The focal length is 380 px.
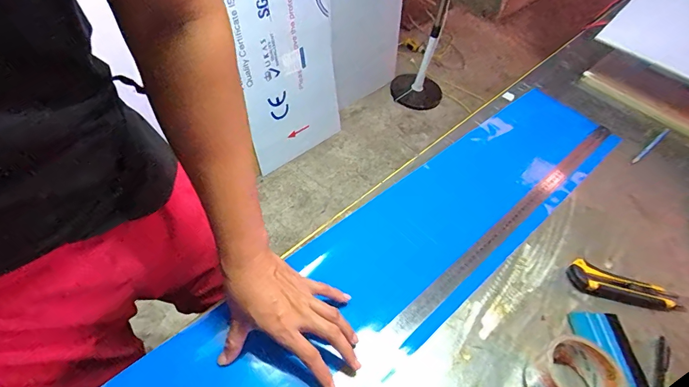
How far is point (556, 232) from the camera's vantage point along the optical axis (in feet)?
2.01

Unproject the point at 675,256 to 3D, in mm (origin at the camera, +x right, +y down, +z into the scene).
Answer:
(509, 97, 611)

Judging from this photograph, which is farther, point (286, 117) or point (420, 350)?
point (286, 117)

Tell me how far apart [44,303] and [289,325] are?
235 millimetres

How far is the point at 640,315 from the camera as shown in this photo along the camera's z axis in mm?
541

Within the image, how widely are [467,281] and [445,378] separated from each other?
13.6 cm

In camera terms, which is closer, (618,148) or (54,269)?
(54,269)

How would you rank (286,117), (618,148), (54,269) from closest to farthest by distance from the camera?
(54,269) < (618,148) < (286,117)

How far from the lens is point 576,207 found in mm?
648

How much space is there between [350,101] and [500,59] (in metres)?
1.10

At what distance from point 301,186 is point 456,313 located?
3.627 feet

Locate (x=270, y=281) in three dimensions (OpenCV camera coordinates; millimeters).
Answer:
(-82, 96, 419)

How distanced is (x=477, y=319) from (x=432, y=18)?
205.5cm

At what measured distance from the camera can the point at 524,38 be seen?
2.30m

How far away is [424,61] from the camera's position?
202.0 cm

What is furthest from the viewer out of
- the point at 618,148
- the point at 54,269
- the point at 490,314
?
the point at 618,148

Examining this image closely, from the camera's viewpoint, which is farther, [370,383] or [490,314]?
[490,314]

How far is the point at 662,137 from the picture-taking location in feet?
2.63

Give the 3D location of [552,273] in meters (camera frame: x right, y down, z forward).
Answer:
(0.302, 0.117, 0.569)

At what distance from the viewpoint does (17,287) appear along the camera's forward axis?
0.33 meters

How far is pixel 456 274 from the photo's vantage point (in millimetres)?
552

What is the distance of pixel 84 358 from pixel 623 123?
1056mm

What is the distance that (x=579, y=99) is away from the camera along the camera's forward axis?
0.90 meters
